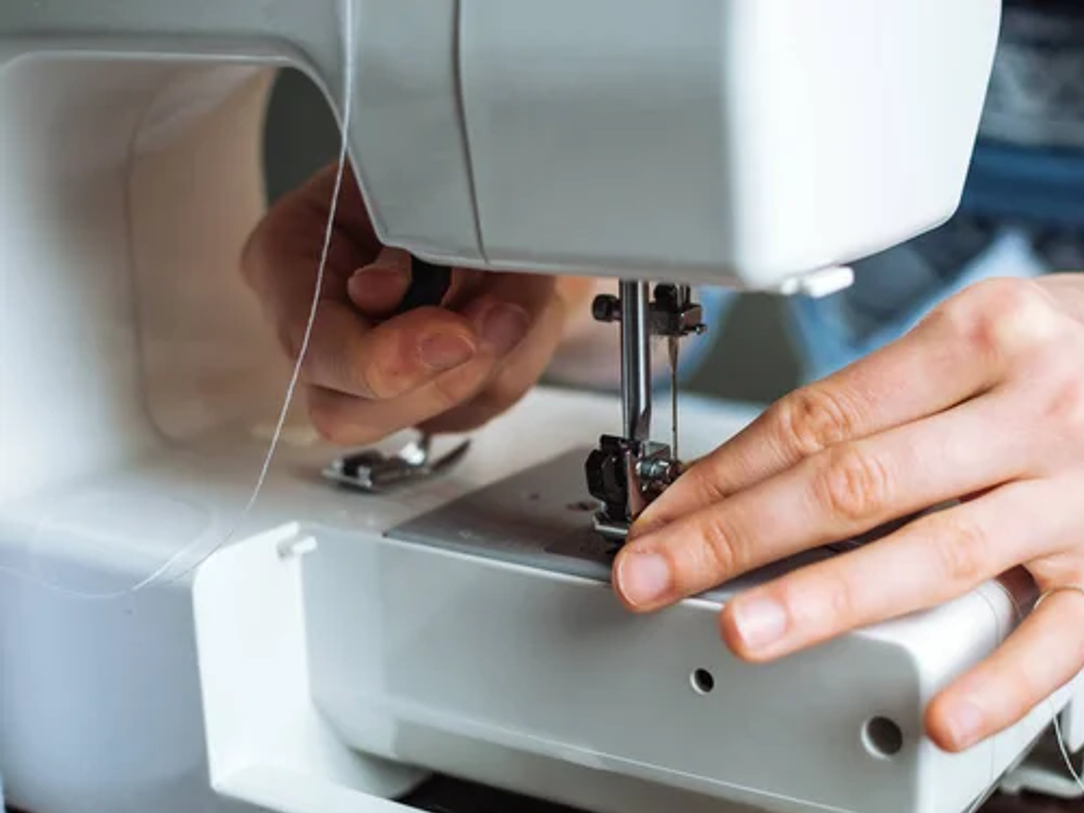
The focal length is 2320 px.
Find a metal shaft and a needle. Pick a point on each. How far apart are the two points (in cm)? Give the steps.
Metal shaft: pixel (637, 360), depth: about 51.4 cm
Needle: pixel (673, 398), depth: about 53.6 cm
Gap across the image: about 1.2 cm
Depth gap = 53.6 - 51.4 = 2.2 cm
Total distance = sqrt(gap across the image^2 + depth gap^2) = sqrt(1.2^2 + 2.2^2) = 2.5 cm
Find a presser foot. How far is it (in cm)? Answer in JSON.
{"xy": [392, 468], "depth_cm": 58.8}
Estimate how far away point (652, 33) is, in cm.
43.4
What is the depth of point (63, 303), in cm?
59.5
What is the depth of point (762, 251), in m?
0.440
